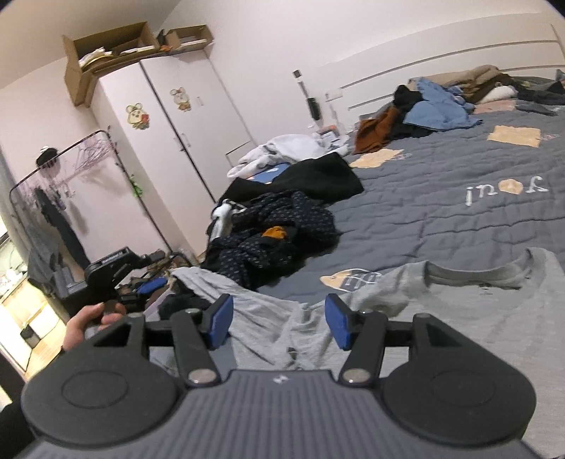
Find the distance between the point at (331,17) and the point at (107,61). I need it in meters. 1.75
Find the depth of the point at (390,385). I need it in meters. 0.05
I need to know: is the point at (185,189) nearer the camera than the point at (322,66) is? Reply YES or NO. NO
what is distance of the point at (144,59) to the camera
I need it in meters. 1.68
